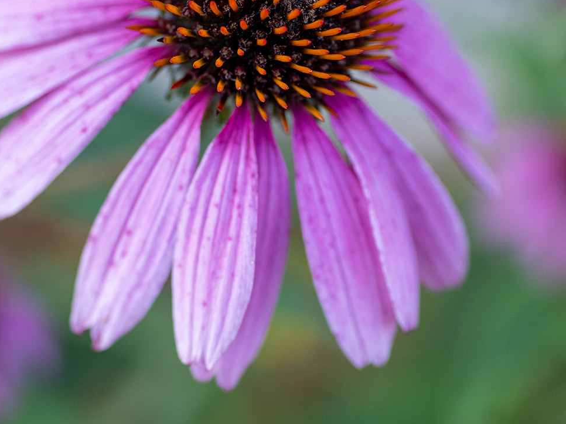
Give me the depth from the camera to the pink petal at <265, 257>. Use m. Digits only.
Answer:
0.204
